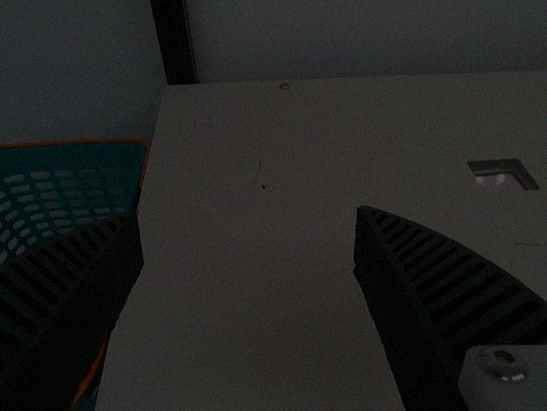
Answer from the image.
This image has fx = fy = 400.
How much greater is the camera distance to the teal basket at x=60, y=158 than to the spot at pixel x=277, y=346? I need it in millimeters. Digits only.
258
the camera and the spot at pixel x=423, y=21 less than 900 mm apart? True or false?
true
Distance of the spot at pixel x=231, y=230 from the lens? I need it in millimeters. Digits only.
381
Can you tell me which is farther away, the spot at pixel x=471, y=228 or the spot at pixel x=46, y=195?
spot at pixel x=46, y=195
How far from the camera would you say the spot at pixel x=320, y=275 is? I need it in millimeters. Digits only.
347
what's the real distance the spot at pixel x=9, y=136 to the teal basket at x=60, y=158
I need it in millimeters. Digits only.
188
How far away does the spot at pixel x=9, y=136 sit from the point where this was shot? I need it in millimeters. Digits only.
669
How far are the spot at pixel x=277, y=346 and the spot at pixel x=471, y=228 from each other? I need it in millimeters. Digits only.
222
